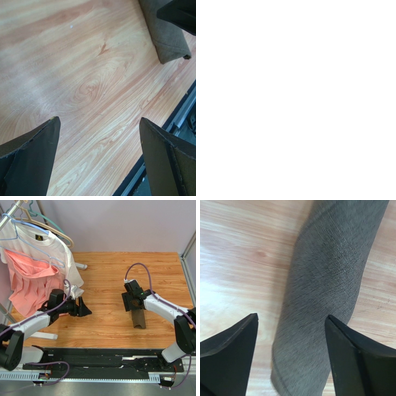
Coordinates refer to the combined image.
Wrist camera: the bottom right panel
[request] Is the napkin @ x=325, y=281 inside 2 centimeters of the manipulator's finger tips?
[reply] no
